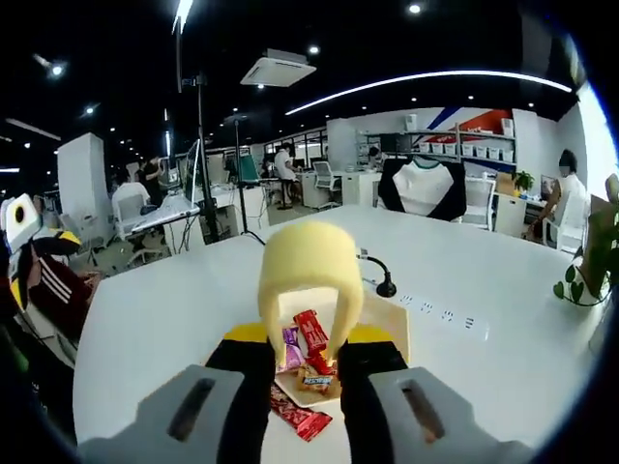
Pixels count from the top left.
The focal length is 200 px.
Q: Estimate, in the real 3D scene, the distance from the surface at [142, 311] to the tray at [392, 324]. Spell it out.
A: forty-five centimetres
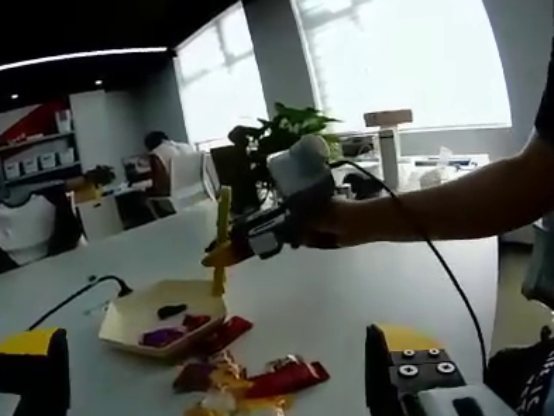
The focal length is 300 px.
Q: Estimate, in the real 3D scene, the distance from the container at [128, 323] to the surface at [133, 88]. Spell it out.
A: five hundred forty-nine centimetres
